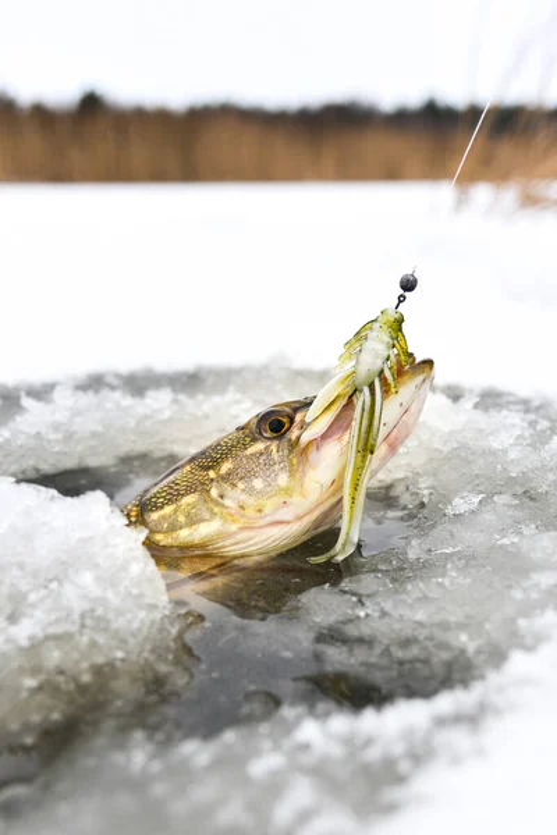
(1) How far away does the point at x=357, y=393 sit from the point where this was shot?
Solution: 388 mm or so.
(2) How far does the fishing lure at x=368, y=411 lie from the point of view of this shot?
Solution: It's 385 mm away.
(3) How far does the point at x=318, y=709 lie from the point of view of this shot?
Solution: Close to 341 mm.
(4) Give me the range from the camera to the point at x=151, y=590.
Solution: 391 mm.
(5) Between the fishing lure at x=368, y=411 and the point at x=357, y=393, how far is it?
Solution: That's roughly 8 mm.
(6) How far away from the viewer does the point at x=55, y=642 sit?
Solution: 368 mm or so.
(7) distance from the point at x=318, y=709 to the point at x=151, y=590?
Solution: The distance is about 79 mm.
